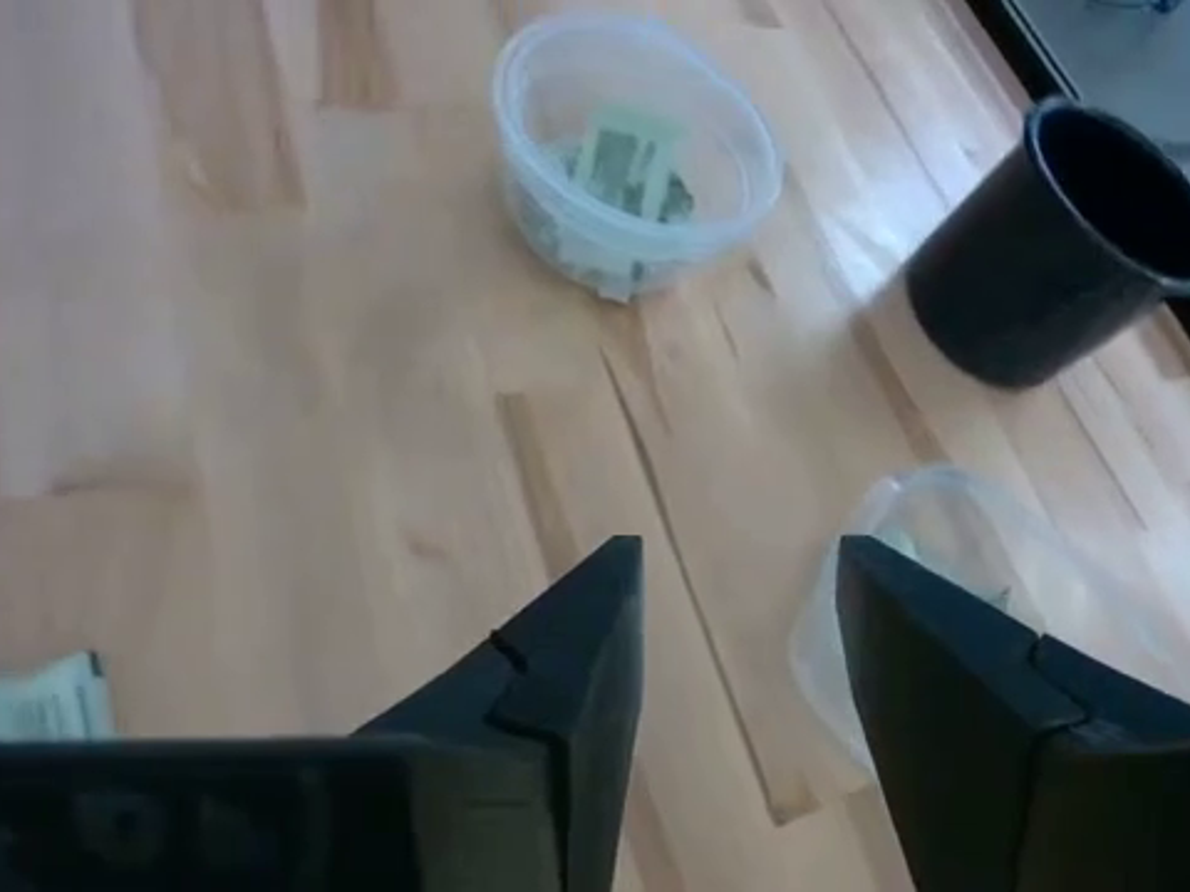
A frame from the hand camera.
What's the grasp width for the black cup at 1059,241? A rough figure will do. Answer: 8 centimeters
How much length does the black cup at 1059,241 have? A rough figure will do. Answer: 13 centimeters
How much distance separates the camera from the black cup at 1059,241? A rough figure will do. Answer: 30 centimeters
